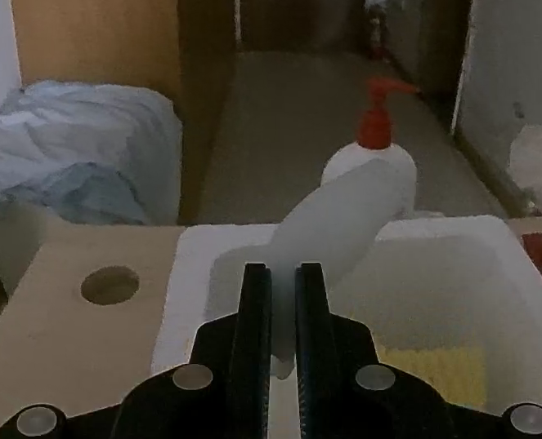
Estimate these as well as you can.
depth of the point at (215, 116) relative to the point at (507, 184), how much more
0.55 m.
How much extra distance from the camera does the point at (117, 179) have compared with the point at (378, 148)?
0.84 m.
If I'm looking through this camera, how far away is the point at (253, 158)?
2.33 m.
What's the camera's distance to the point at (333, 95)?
3.05 m.
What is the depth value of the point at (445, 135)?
2.54 m.
